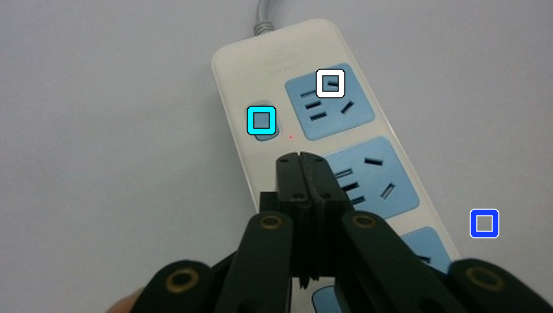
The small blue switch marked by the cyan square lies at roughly 13.4 cm from the camera.
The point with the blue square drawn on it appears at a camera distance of 14.2 cm.
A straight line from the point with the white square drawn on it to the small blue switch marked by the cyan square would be 3.9 cm long.
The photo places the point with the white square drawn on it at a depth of 13.9 cm.
